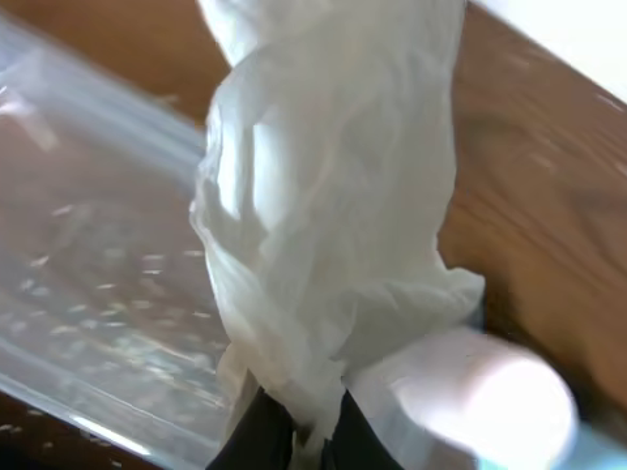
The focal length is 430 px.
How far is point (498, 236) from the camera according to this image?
0.326 meters

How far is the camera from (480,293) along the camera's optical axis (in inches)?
12.37

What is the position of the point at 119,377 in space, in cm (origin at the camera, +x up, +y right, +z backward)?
(-9.0, -12.3, -26.3)

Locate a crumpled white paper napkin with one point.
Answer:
(325, 196)

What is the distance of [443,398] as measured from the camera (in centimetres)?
22.8

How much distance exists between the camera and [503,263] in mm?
324

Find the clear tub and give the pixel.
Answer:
[39, 263]

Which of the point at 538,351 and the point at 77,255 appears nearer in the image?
the point at 77,255

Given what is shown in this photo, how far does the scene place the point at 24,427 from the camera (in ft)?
0.818

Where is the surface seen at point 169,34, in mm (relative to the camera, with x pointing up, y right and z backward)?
(143, -103, -298)

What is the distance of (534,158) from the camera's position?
1.117 ft

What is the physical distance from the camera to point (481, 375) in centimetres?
22.0

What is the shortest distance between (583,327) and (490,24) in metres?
0.253

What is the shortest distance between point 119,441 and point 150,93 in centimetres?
22.9

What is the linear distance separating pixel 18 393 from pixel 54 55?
0.221 meters

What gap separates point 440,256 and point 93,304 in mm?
240

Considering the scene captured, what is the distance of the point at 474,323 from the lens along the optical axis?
12.10 inches

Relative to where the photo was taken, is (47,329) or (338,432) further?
(47,329)

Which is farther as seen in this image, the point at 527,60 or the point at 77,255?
the point at 527,60
